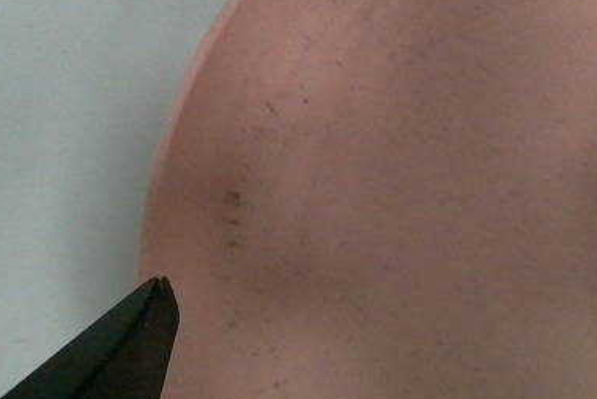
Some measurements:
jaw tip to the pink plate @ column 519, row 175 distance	7.1 cm
